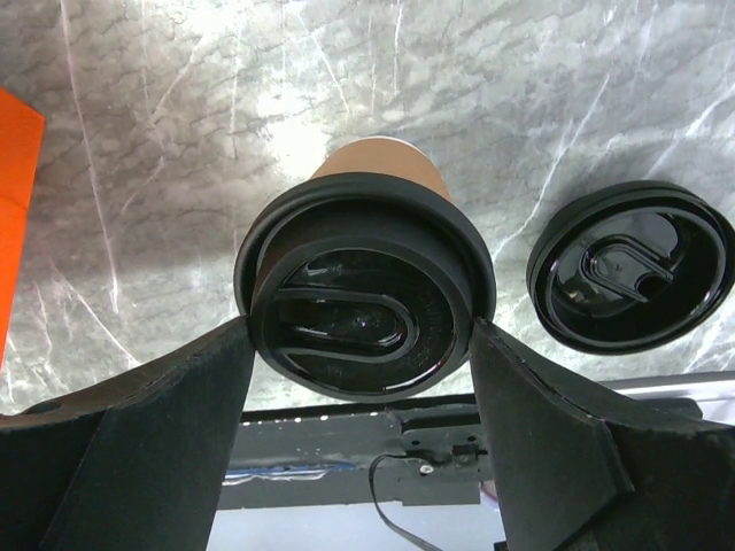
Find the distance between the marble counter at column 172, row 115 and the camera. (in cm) 21.4 cm
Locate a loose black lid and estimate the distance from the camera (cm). column 632, row 264, 22.3 cm
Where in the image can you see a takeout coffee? column 365, row 276
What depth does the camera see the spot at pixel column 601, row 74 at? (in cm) 19.2 cm
